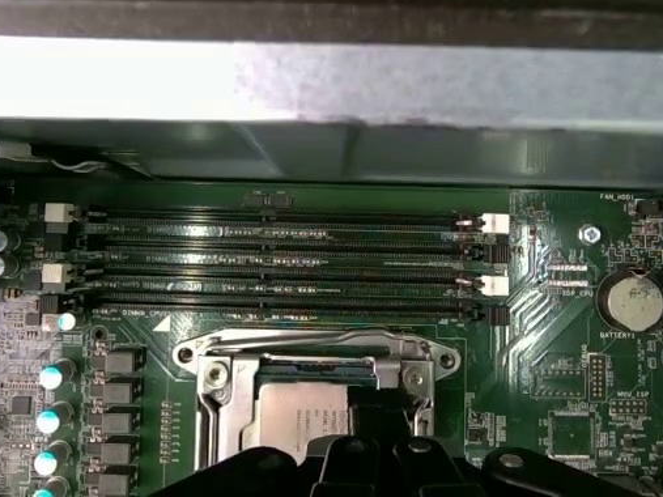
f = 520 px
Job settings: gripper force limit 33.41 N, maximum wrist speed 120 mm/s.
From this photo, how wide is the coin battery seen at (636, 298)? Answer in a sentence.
My estimate is 2.4 cm.
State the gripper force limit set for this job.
33.41 N
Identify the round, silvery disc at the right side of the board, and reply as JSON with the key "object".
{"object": "coin battery"}
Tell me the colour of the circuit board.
The circuit board is green.
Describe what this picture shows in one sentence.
A black gripper reaches over a green computer motherboard with a processor in a metal-framed socket, a row of long memory slots and a round coin battery.
